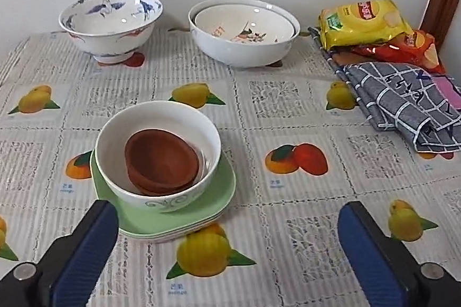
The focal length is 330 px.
the white bowl seen at (163,202) est. width: 121 millimeters.
the fruit-print tablecloth seen at (286,284) camera range: 285 millimeters.
3D distance between the white bowl seen at (163,202) and the blue-patterned bowl seen at (111,23): 430 millimeters.
